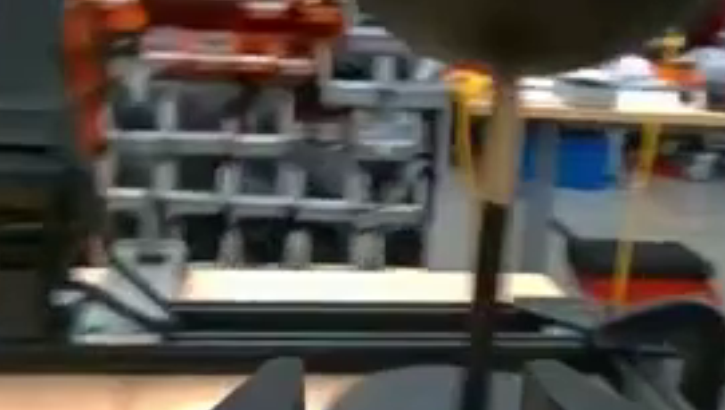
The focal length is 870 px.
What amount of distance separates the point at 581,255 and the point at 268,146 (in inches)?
36.53

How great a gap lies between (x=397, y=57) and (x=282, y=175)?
0.40 m

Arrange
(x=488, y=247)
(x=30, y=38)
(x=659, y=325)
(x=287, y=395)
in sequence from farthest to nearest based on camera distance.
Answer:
(x=659, y=325), (x=30, y=38), (x=488, y=247), (x=287, y=395)

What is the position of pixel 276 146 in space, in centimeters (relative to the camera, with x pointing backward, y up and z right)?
(-211.5, 14.2, -21.1)

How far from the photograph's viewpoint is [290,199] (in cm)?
213.6

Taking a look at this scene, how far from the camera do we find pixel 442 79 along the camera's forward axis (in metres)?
2.12

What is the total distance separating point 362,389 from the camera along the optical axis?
460 mm

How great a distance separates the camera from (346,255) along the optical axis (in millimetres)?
2196

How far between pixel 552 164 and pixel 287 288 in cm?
196.9

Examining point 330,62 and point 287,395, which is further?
point 330,62

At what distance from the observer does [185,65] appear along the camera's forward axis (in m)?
2.10

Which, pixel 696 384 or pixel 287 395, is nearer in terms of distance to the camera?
pixel 287 395

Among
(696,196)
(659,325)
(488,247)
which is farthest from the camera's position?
(696,196)

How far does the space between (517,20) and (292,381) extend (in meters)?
0.25

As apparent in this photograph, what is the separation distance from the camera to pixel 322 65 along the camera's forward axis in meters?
2.09

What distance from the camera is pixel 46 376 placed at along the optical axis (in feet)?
1.67

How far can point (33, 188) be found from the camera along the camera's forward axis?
47.3 cm

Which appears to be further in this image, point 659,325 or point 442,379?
point 659,325

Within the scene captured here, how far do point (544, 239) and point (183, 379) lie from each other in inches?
85.48

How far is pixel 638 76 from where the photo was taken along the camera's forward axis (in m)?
2.31

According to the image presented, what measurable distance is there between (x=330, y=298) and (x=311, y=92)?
61.45 inches

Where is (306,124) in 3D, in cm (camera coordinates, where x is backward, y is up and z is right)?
(-218.0, 19.9, -14.3)

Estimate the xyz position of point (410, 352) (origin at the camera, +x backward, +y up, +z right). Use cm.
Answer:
(-53.8, -9.2, 2.9)
